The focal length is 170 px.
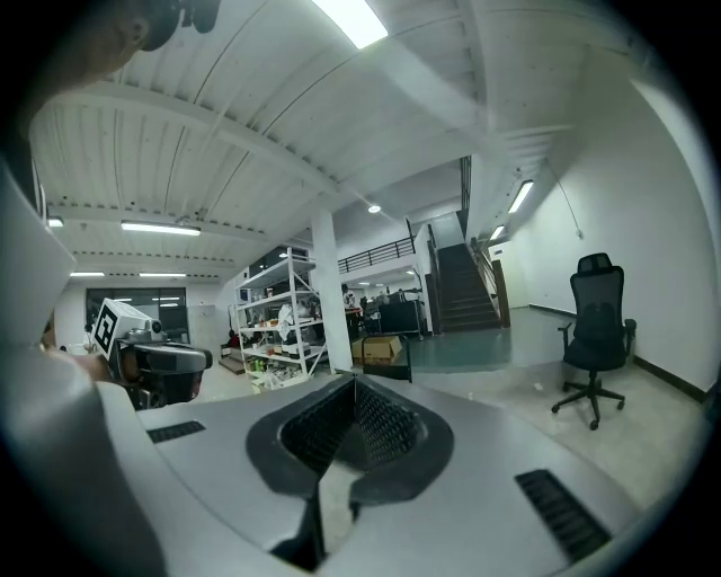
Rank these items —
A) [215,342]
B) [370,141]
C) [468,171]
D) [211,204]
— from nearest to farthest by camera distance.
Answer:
[370,141] < [211,204] < [468,171] < [215,342]

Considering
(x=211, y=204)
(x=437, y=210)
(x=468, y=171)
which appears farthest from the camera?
(x=437, y=210)

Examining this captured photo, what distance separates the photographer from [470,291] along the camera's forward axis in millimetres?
3937

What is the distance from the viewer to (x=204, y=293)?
4729mm

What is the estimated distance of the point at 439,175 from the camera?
5798 millimetres

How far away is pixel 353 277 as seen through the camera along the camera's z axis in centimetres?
903.1

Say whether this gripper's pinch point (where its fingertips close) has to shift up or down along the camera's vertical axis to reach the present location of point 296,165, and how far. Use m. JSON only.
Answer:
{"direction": "up", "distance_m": 1.452}

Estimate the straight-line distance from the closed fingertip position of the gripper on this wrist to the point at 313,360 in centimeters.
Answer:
252.1

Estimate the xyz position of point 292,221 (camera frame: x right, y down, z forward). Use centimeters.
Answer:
(-112.5, -123.6, 279.8)

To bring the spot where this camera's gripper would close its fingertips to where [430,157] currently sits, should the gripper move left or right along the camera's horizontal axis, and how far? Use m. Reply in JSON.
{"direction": "right", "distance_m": 0.882}

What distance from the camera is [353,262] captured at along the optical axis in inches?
364.85

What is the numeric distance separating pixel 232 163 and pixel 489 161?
320.1 centimetres

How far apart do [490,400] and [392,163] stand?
286.9cm

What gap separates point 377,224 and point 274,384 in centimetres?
846.2

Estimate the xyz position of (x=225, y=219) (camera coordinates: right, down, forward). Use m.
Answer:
(-2.224, -1.232, 2.376)

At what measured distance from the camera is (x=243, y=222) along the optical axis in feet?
8.66

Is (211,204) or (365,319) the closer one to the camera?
(211,204)

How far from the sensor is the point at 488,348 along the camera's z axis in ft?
6.35

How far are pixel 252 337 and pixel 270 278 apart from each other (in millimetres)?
4483

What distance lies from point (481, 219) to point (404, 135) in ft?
11.03

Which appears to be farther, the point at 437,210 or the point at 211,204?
the point at 437,210

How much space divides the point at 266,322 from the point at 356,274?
22.167 feet

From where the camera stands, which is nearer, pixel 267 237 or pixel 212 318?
pixel 267 237

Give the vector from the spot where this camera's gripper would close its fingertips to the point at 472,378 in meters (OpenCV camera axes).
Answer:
(1.221, 0.853, 1.347)

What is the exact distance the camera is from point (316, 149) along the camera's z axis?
1.55 meters

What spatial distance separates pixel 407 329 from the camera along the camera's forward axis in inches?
130.14

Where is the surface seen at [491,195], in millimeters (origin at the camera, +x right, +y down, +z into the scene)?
(2582, -1815, 2476)
